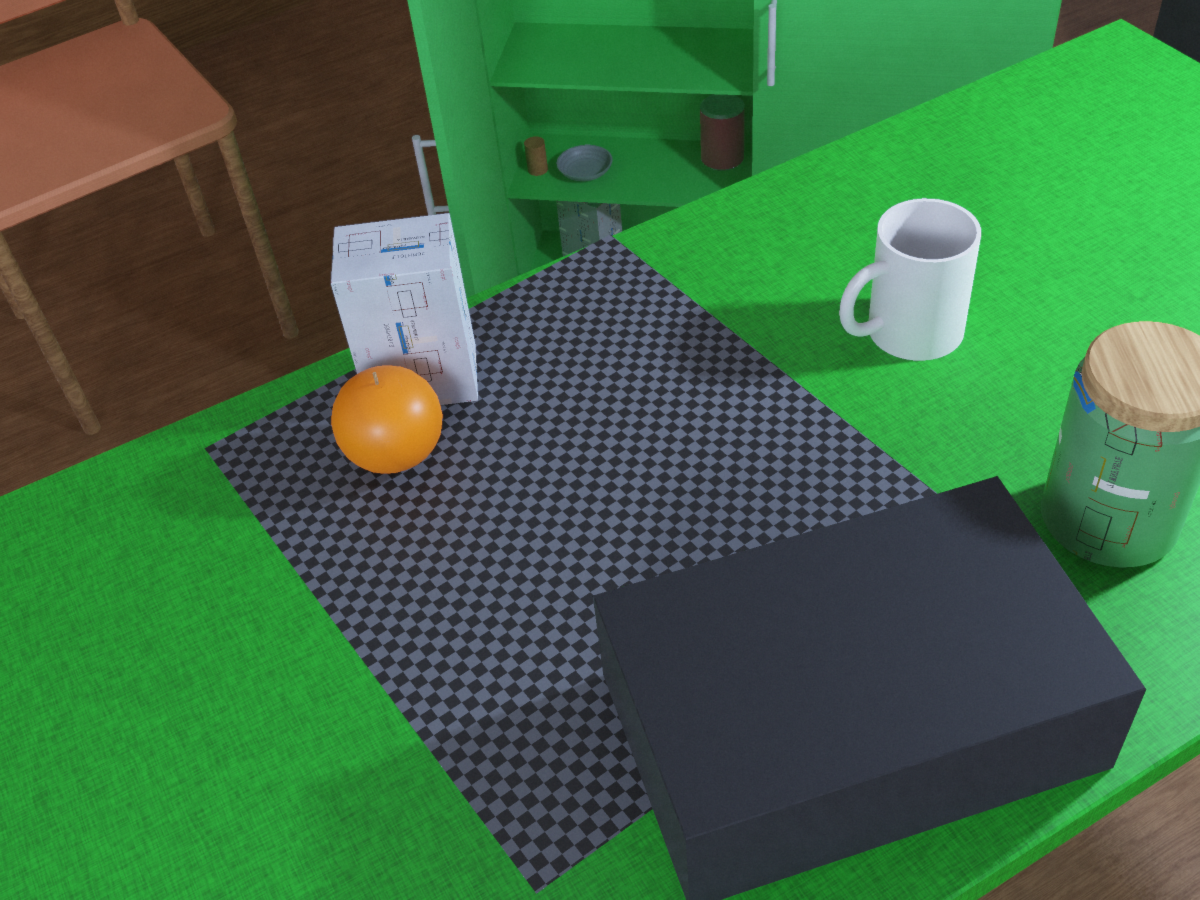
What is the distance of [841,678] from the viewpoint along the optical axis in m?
0.72

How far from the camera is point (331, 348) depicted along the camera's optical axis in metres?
2.38

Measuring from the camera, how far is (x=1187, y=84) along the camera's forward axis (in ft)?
3.98

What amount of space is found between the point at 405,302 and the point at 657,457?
0.21 m

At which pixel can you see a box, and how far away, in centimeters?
(406,302), 92.8 centimeters

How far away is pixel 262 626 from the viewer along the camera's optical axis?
0.88 m

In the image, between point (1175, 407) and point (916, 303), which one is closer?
point (1175, 407)

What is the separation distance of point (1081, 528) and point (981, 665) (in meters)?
0.17

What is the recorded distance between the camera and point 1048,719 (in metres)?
0.69

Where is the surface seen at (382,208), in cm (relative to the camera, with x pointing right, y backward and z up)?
(-43.3, -265.0, 48.1)

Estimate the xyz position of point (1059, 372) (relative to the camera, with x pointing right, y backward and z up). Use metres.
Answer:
(0.338, -0.980, 0.057)

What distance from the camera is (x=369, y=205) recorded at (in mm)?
2660

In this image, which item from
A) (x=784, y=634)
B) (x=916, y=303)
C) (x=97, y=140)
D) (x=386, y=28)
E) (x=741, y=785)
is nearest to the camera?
(x=741, y=785)

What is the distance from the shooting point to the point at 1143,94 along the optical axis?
120.6 cm

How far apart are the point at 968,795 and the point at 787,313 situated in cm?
43.6

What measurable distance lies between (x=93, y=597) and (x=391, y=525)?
0.21 meters

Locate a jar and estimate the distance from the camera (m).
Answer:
(1127, 446), 0.776 m

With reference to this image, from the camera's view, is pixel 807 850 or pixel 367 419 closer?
pixel 807 850

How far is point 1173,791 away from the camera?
1.70m
